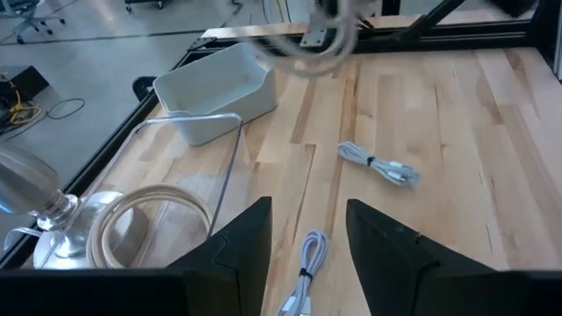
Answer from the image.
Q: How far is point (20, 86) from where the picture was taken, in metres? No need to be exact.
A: The distance between the lens and point (20, 86) is 2.78 metres.
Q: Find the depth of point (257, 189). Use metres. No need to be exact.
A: The distance between the lens and point (257, 189) is 0.43 metres.
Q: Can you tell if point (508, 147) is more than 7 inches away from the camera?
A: Yes.
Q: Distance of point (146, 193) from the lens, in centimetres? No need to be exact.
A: Along the camera's viewing axis, point (146, 193) is 37 centimetres out.
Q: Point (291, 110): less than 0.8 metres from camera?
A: Yes.
